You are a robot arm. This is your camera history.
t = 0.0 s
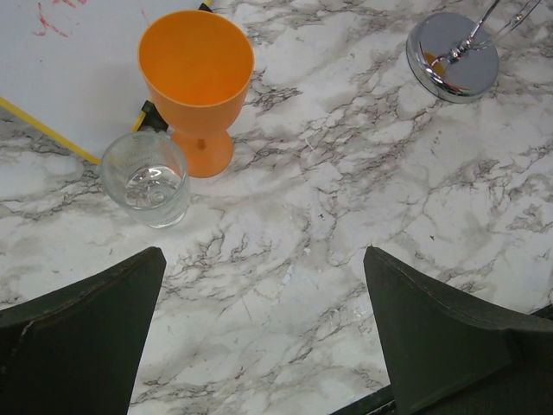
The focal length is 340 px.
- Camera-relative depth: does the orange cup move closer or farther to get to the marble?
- farther
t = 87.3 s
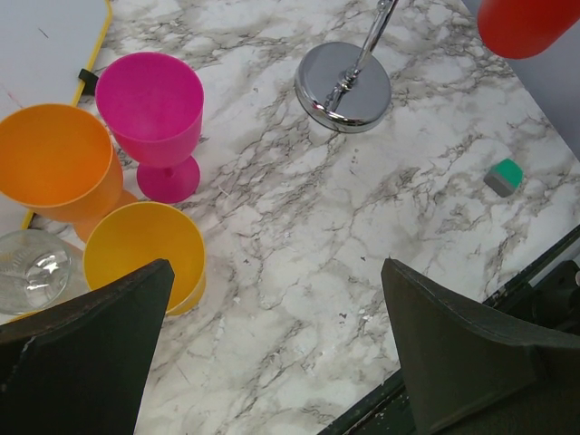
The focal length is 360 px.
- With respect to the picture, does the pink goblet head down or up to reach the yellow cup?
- down
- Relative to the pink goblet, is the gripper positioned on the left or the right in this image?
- right
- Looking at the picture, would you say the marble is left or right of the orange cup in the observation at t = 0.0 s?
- right
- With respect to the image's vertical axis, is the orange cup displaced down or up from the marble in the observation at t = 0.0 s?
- up
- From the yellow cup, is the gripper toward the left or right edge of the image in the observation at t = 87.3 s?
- right
